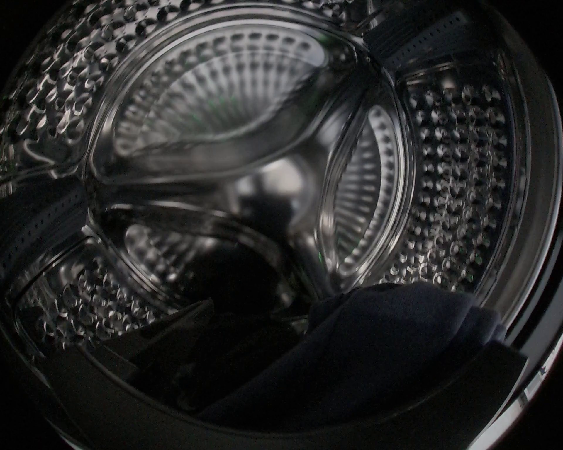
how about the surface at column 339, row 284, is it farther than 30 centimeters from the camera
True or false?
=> False
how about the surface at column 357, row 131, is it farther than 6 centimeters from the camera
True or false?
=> True
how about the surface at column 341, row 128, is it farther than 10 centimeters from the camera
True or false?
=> True
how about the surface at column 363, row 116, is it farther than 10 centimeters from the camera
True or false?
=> True
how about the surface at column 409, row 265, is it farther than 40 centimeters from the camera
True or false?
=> False
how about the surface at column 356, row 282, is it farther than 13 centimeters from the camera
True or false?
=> True
